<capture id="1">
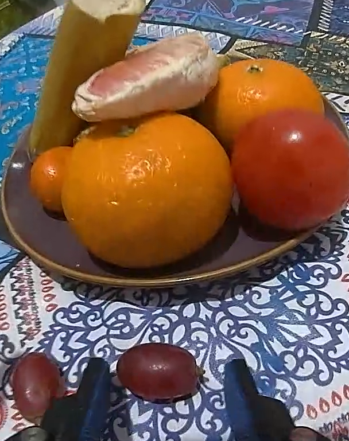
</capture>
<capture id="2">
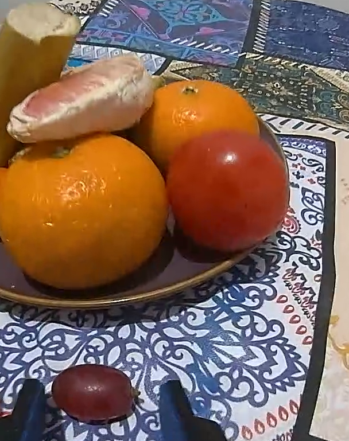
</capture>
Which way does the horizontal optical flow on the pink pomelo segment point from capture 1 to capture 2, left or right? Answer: left
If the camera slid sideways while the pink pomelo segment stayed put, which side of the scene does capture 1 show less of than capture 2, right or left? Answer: right
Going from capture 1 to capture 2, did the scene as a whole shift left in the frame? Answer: yes
